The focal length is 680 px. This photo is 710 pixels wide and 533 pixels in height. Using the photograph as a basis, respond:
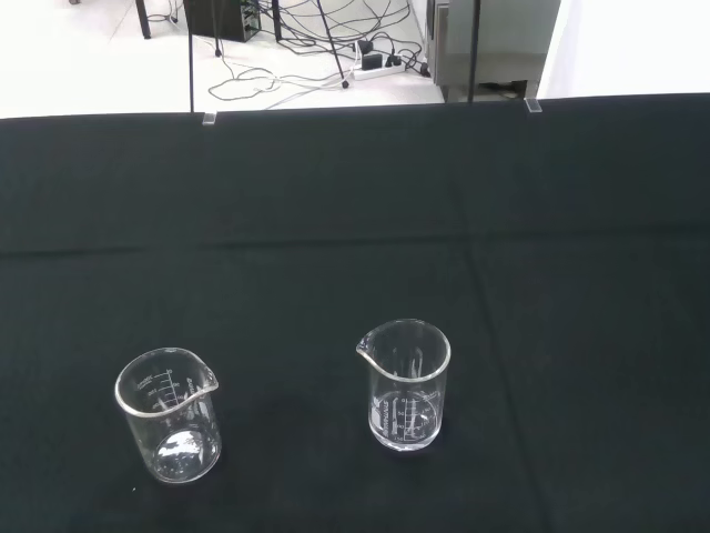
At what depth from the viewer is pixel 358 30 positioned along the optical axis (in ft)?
9.724

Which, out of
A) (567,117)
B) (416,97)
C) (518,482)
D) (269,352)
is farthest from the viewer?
(416,97)

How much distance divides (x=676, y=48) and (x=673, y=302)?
34.69 inches

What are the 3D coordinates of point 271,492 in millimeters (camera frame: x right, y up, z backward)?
(-71, -183, -554)

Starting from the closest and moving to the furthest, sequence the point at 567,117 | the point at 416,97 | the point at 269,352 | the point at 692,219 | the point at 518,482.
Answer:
the point at 518,482 < the point at 269,352 < the point at 692,219 < the point at 567,117 < the point at 416,97

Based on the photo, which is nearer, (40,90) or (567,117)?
(567,117)

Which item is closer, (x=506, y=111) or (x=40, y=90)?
(x=506, y=111)

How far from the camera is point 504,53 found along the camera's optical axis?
2.296 meters

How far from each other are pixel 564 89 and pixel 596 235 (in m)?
1.205

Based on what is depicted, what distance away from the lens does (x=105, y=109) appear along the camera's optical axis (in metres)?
2.417

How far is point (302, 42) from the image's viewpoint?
2.880m

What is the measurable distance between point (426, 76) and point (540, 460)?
7.419ft

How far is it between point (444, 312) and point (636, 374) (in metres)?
0.192

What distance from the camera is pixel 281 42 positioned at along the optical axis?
2.880 metres

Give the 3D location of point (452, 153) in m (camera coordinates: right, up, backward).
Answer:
(0.132, 0.161, -0.954)

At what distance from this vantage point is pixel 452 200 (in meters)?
0.867

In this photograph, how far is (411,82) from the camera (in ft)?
8.552

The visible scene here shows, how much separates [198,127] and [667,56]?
39.03 inches

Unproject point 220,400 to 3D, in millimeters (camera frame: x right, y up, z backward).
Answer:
(-127, -123, -627)

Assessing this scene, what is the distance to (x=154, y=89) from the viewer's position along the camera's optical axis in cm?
253.5

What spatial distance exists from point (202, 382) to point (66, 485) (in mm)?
149

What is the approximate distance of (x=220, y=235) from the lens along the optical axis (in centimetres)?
81.6
